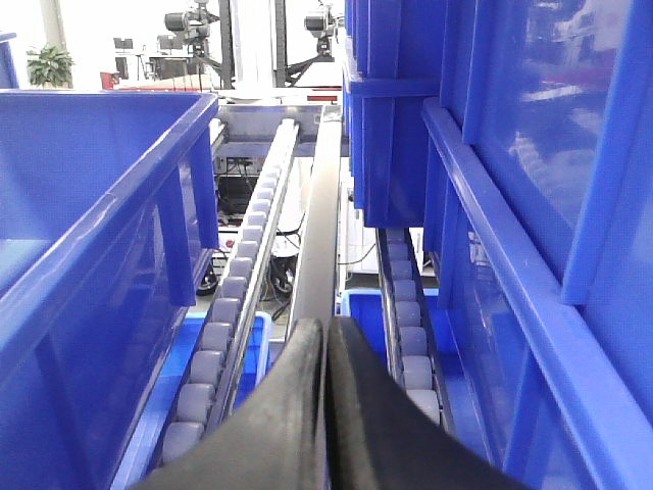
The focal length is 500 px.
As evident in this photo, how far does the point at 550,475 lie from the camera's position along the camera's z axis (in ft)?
0.76

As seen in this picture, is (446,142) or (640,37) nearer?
(640,37)

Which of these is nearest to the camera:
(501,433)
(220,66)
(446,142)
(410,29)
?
(501,433)

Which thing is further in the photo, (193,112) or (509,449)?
(193,112)

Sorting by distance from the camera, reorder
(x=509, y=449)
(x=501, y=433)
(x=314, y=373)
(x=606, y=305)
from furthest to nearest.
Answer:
(x=501, y=433)
(x=509, y=449)
(x=606, y=305)
(x=314, y=373)

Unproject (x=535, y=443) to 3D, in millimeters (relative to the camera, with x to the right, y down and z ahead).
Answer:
(102, 105, 250)

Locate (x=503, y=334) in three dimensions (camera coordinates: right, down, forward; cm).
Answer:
(10.6, 6.3, 30.4)

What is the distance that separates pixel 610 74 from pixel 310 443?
0.19m

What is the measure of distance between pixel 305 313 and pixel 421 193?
0.21 metres

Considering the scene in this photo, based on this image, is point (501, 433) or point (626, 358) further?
point (501, 433)

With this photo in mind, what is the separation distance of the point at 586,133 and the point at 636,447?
4.93 inches

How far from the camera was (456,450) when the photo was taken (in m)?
0.07

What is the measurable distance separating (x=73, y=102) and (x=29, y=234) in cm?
16.5

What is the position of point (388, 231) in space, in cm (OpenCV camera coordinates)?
(7.6, 0.3, 61.5)

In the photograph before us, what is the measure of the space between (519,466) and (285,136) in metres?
0.74

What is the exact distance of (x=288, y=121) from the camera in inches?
38.29

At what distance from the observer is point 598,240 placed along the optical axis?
0.638ft

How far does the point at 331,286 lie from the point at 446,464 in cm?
40.8

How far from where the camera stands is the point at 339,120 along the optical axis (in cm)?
93.8

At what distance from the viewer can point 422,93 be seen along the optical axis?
50.0 cm

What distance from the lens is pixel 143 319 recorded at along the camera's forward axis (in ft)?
1.21

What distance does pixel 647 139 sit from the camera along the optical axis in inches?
6.61

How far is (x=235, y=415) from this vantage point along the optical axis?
7.5cm
